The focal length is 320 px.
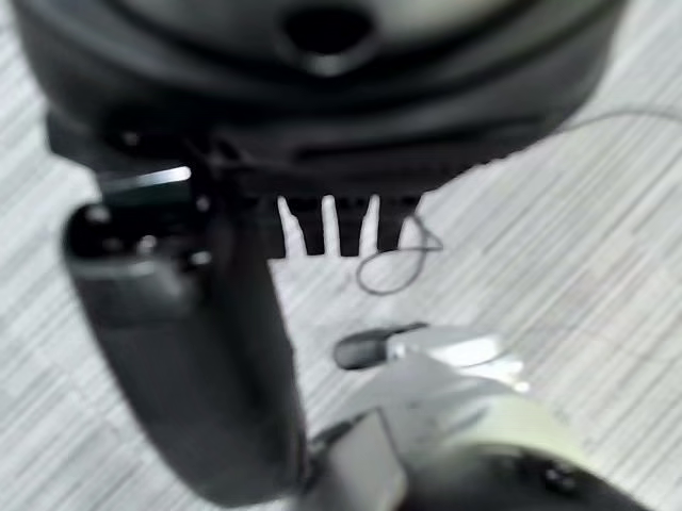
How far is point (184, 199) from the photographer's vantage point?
0.08 m

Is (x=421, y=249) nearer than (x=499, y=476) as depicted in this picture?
No

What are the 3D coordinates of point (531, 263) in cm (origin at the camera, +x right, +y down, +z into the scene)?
(37.3, -0.6, 63.0)

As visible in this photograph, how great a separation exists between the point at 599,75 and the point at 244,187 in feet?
0.26

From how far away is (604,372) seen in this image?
61.7 centimetres

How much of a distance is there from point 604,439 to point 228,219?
82.1 centimetres

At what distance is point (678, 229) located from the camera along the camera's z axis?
63.7 cm

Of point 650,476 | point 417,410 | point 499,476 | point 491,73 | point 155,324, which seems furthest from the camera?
point 650,476

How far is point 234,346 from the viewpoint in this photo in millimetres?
97

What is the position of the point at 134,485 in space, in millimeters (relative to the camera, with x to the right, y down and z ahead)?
(-392, 420, 612)

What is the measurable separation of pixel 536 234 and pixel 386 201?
63.9 centimetres

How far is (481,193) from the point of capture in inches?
25.07

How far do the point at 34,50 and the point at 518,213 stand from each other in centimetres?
71.3

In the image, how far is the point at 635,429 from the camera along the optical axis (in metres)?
0.61

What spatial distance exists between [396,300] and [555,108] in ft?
1.91

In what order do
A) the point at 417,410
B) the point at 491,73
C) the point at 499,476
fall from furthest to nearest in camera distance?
the point at 417,410 → the point at 499,476 → the point at 491,73

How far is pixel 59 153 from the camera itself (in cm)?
6.6

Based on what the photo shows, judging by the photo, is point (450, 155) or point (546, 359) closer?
point (450, 155)

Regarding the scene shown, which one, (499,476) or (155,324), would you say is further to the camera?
(499,476)

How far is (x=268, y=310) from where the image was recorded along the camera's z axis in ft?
0.36

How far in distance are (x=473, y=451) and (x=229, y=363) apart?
0.14 m

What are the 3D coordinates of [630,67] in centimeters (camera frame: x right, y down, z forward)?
(59.9, -41.1, 65.4)

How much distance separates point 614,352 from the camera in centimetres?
62.0
